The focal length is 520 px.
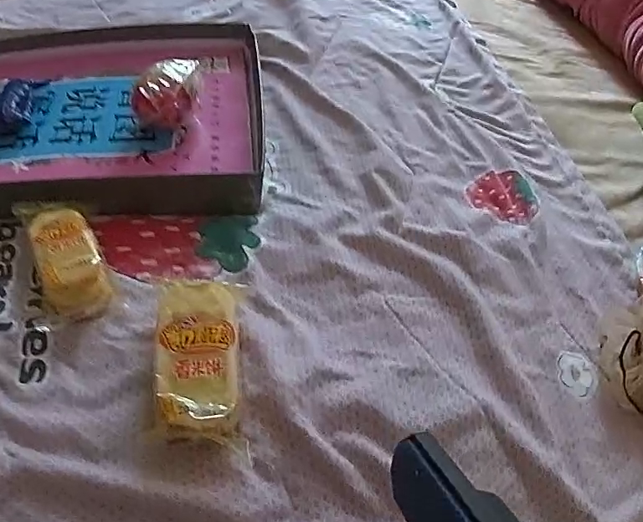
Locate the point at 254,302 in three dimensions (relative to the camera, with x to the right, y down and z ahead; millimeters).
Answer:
(-39, 24, 296)

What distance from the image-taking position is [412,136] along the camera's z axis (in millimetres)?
427

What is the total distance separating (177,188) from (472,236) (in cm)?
20.5

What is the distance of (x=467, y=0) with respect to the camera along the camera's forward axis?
2.273 feet

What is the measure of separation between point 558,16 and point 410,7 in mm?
338

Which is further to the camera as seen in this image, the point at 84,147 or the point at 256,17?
the point at 256,17

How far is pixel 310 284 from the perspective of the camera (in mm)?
311

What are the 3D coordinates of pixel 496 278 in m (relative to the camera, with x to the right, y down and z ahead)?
(0.120, 0.010, 0.335)

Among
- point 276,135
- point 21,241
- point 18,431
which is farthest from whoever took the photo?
point 276,135

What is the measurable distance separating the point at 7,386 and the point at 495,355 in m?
0.27

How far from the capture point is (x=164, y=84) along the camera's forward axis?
353mm

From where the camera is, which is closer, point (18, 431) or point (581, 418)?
point (18, 431)

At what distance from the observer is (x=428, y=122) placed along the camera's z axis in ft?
1.46

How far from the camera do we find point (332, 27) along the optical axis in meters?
0.53

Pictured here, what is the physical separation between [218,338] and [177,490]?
7.5cm

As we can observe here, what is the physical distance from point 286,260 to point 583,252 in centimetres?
23.8

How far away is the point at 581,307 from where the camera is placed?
33.1cm

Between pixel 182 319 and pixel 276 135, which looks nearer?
pixel 182 319

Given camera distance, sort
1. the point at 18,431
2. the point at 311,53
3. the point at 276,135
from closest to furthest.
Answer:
the point at 18,431, the point at 276,135, the point at 311,53

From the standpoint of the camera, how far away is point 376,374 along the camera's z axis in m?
0.27

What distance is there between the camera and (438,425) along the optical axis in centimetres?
25.3

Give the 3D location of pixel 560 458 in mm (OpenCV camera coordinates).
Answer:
(137, 101, 245)

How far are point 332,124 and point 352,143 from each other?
1.11 inches
